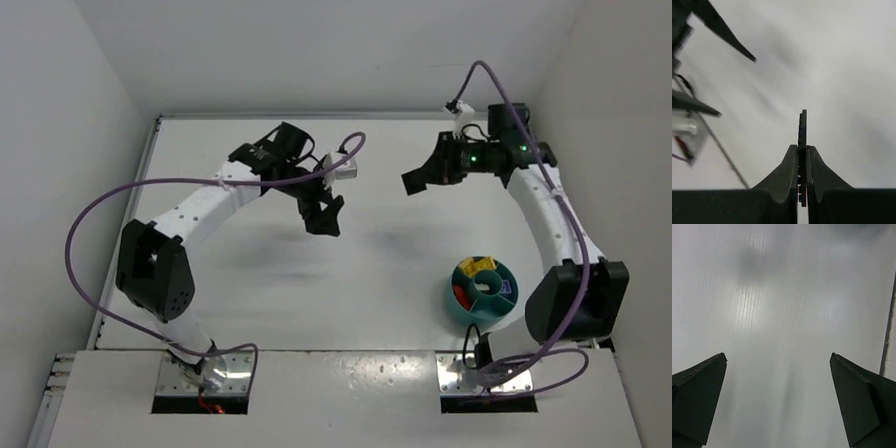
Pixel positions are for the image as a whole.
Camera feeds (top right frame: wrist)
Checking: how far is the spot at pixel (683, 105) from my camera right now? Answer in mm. Around 275 millimetres.
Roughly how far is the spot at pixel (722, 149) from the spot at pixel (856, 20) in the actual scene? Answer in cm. Around 44.1 centimetres.
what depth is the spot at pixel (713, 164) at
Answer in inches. It's roughly 23.7 inches from the lens.
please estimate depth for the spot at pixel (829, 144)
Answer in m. Depth: 0.406 metres.
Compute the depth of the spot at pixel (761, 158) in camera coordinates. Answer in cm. Estimated at 50.6 centimetres.
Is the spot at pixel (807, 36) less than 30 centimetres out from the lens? No.
